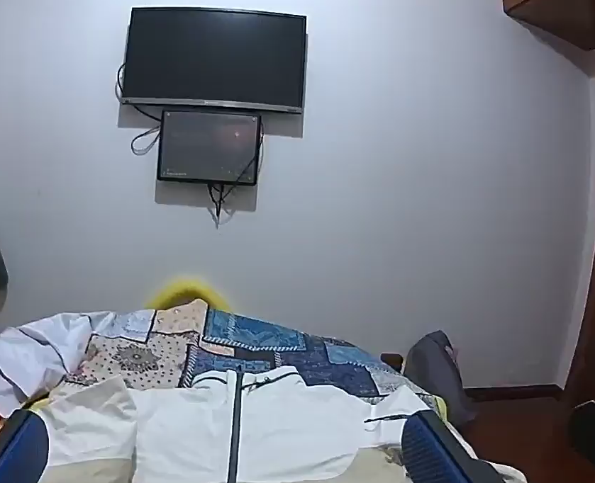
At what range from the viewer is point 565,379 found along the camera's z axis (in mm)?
2209

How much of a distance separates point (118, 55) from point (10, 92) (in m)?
0.535

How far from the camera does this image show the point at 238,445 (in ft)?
2.057

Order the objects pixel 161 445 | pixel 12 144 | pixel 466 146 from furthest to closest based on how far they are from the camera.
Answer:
1. pixel 466 146
2. pixel 12 144
3. pixel 161 445

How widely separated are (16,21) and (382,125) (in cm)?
178.8

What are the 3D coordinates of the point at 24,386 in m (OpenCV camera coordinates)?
(-0.537, 0.281, 0.705)

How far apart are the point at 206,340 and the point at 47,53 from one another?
5.094 ft

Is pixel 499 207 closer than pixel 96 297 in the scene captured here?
No

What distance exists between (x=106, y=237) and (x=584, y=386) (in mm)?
2646

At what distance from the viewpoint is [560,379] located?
7.332ft

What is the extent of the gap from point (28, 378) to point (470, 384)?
2.106 m

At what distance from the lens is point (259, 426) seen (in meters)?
0.666

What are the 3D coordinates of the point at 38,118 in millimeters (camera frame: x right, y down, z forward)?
(-1119, -586, 1642)

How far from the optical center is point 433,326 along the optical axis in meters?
2.051

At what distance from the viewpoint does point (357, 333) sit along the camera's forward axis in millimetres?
1987

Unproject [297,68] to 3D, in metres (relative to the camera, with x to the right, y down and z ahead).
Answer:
(0.021, -0.736, 1.753)

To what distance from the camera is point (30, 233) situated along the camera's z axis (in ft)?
5.528

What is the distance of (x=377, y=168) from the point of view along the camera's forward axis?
1925mm

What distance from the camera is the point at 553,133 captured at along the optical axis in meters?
2.082

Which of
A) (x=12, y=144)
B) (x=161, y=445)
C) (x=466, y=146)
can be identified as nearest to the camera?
(x=161, y=445)

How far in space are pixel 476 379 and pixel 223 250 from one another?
149.8 cm

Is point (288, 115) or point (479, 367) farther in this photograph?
point (479, 367)

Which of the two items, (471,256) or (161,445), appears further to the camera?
(471,256)
